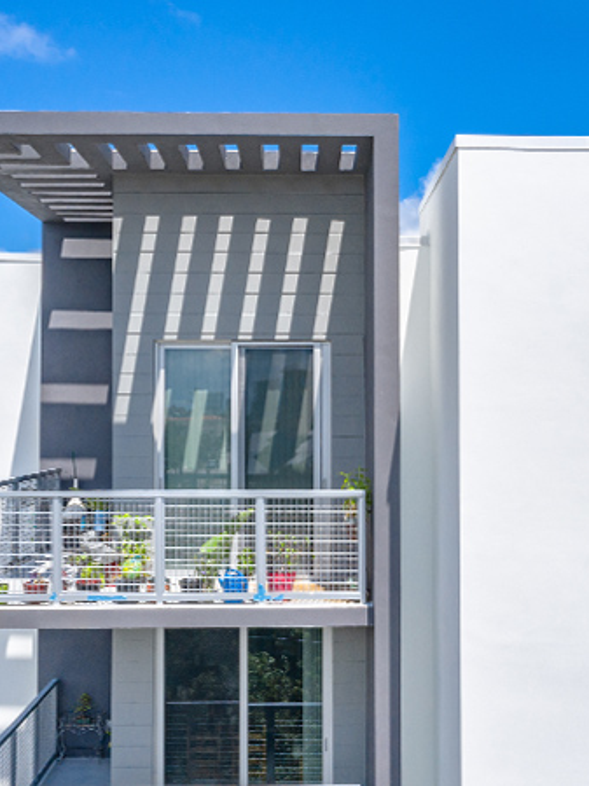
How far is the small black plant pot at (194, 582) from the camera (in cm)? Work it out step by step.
Edge pixels: (178, 584), (215, 582)
Physical size ≈ 33.2 cm
Size in the image = √((215 - 178)² + (584 - 582)²) = 37 px
Focal length ≈ 720 px
Depth = focal length × physical size / size in the image = 720 × 33.2 / 37 = 646.1 cm
